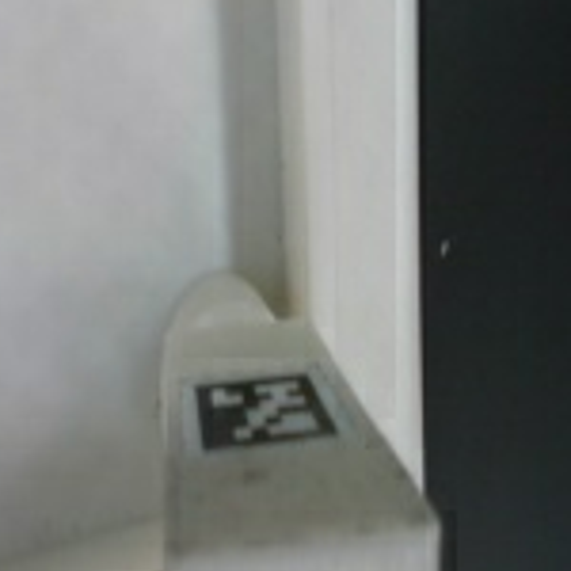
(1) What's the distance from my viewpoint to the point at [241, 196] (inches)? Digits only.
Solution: 6.3
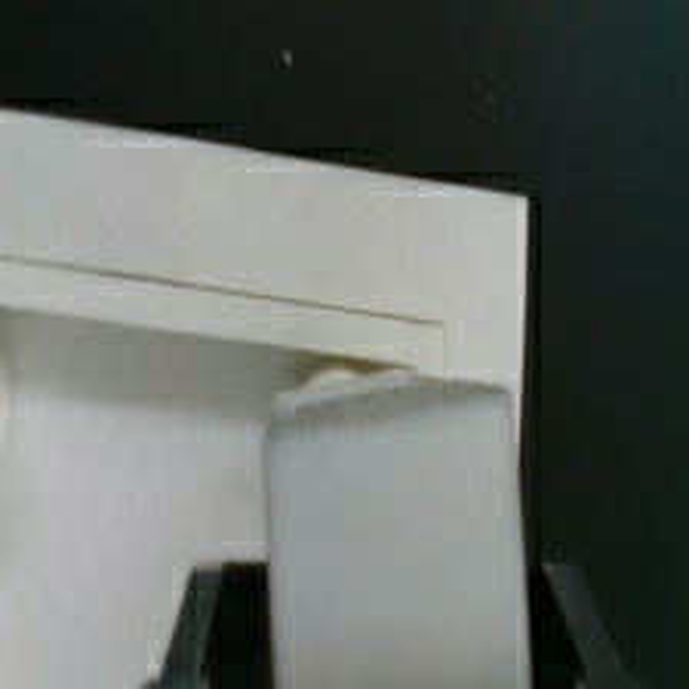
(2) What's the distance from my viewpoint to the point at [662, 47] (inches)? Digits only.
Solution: 6.1
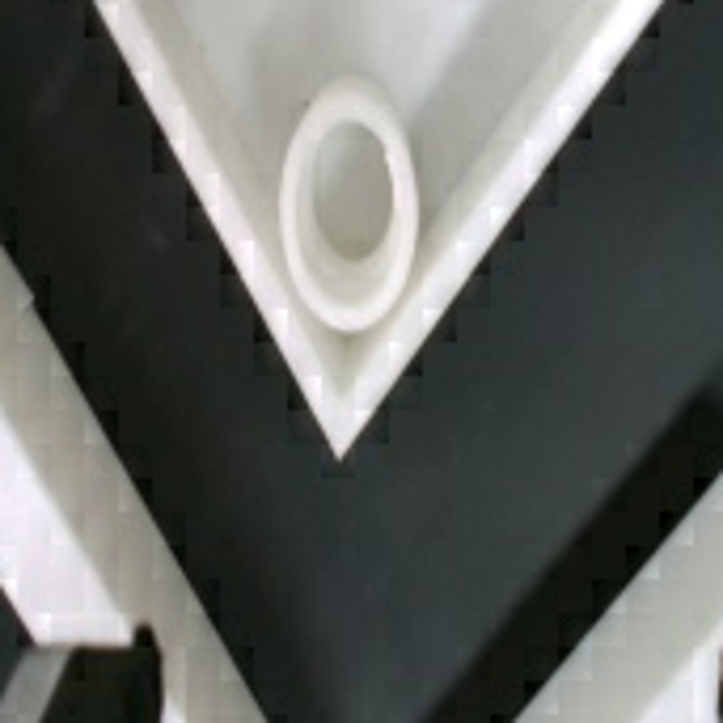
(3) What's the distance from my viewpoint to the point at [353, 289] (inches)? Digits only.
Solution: 6.1
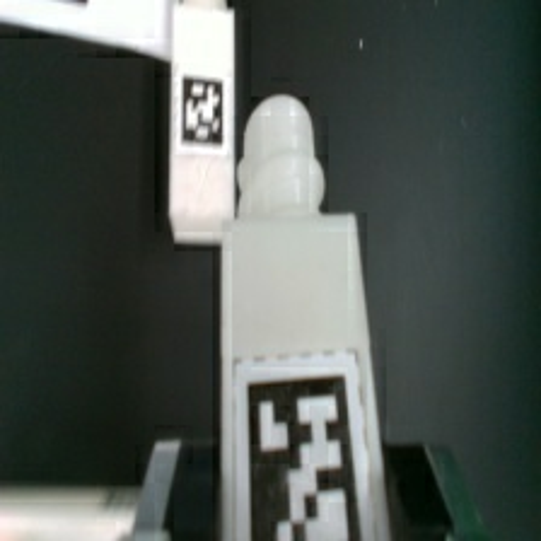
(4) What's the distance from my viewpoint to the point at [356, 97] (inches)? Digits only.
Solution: 9.2
